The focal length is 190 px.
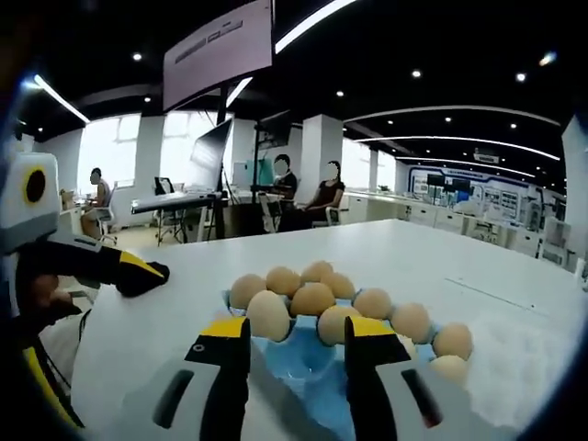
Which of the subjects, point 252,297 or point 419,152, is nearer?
point 252,297

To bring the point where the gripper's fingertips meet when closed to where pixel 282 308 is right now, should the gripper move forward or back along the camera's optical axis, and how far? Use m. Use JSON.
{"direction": "forward", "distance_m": 0.031}

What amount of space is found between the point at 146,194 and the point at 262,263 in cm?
461.1

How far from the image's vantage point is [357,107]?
142.07 inches

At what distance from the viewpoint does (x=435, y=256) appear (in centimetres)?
42.4

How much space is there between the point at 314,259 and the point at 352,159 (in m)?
5.929

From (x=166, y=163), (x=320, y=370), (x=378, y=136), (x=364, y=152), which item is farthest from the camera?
(x=364, y=152)

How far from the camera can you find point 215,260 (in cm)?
36.3

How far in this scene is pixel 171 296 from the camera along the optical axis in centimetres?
22.3

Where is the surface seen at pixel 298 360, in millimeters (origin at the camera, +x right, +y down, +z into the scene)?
(1, 107, 130)

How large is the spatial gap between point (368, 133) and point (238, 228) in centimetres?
510.1

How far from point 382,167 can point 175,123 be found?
19.775ft

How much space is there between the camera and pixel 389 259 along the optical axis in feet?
1.356

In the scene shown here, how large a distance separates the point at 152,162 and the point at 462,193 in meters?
6.322

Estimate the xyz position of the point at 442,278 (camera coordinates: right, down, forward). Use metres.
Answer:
(0.294, 0.103, 0.302)

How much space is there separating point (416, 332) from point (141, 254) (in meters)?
0.509

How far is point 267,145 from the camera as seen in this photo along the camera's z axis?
5.646 ft

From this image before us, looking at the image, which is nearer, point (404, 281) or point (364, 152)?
point (404, 281)

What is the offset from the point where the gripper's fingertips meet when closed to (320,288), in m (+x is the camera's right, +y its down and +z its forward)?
(0.011, 0.004, 0.054)

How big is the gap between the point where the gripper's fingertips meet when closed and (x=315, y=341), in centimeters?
4.0

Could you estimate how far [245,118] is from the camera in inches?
168.67

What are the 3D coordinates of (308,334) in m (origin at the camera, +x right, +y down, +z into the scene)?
(0.009, 0.089, 0.144)

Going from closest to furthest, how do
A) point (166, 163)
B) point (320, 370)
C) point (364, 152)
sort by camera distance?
1. point (320, 370)
2. point (166, 163)
3. point (364, 152)

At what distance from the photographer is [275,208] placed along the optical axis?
2389 millimetres

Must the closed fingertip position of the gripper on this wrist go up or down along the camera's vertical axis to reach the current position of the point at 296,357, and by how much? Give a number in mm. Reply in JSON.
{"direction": "down", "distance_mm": 50}

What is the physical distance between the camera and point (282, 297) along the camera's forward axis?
195 mm

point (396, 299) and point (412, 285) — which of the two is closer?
point (396, 299)
